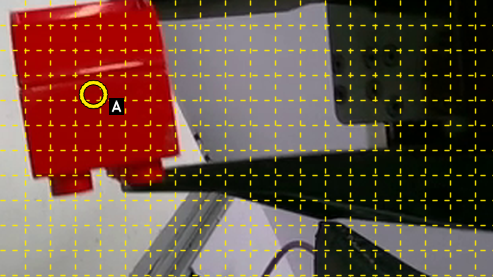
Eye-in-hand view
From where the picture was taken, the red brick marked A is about 13.2 cm away.
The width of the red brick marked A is 3.2 cm.
